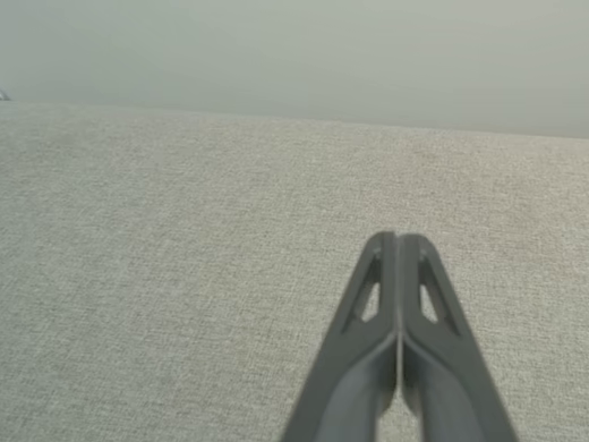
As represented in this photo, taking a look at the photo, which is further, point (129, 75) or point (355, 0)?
point (129, 75)

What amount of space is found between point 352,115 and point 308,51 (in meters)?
0.098

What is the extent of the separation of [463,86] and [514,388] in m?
0.474

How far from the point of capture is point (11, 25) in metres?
0.814

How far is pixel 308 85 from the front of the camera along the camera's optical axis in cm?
71.7

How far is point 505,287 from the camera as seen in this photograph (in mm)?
299

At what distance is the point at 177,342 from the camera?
0.295m

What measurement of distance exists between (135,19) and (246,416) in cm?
61.9

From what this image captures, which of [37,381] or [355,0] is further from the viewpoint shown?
[355,0]

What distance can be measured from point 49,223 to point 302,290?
0.180 meters

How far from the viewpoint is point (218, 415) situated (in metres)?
0.261

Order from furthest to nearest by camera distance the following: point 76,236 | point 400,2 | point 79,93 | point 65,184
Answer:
point 79,93
point 400,2
point 65,184
point 76,236

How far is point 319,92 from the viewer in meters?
0.718

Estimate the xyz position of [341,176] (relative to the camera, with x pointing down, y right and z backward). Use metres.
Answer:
(-0.033, 0.035, -0.404)

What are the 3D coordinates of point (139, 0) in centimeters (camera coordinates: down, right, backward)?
(-27.6, -19.1, -72.0)

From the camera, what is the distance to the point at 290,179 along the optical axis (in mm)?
402

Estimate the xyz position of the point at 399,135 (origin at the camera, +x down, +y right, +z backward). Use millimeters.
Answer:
(-72, 89, -462)

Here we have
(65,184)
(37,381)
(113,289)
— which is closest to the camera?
(37,381)

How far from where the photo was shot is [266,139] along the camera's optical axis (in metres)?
0.465

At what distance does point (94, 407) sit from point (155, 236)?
11.8 cm

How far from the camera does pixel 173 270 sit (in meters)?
0.336

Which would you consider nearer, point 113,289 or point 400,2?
point 113,289

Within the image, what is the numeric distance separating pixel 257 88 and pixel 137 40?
0.556 feet
